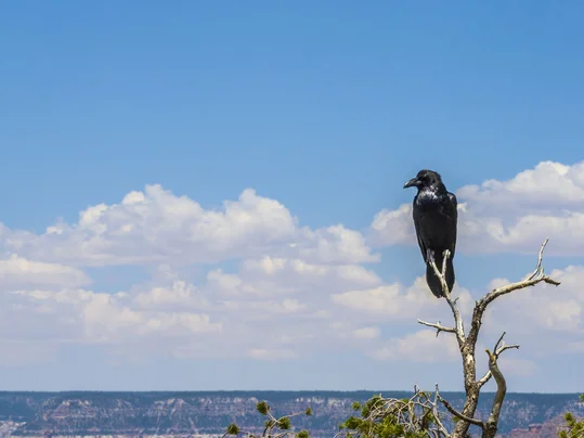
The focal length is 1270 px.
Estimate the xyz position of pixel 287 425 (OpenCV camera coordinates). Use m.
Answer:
(-0.06, 2.74, 16.86)

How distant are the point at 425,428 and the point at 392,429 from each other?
1.30 meters

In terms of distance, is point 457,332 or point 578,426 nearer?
point 457,332

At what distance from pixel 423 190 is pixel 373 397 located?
4014 millimetres

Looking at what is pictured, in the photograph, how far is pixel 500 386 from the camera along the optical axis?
52.5 feet

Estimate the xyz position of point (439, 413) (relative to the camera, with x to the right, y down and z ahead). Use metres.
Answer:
(1.95, 2.57, 16.80)

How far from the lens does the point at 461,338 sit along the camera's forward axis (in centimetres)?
1678

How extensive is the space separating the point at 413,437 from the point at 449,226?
4.69m

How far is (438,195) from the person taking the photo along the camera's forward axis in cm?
1949

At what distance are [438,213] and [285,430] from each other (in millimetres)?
4551

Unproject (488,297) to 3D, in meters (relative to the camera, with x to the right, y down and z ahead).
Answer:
(2.59, 1.04, 16.77)

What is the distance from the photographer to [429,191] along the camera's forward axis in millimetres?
19533

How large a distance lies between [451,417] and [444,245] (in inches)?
160

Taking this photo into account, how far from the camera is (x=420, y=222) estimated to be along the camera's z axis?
1955 cm

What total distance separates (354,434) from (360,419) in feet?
0.88

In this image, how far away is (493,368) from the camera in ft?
51.6

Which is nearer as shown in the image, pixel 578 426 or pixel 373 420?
pixel 373 420

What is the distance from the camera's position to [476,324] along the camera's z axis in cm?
1669

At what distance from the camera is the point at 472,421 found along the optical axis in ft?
51.8

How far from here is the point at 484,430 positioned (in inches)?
630
